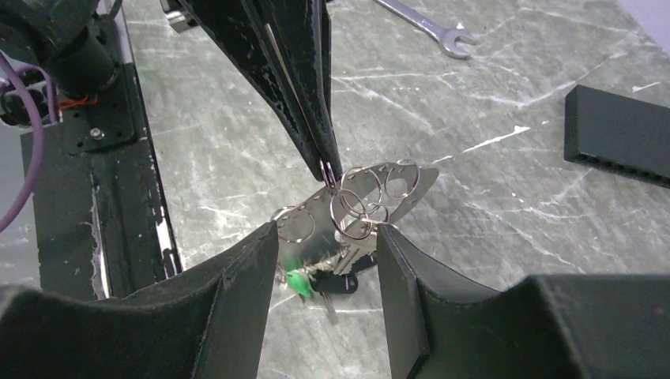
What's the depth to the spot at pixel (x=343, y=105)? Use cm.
42.2 centimetres
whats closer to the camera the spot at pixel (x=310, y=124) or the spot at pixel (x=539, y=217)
The spot at pixel (x=310, y=124)
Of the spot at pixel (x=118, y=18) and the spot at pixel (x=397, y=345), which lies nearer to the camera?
The spot at pixel (x=397, y=345)
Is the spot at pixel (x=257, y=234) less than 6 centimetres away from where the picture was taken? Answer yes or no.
No
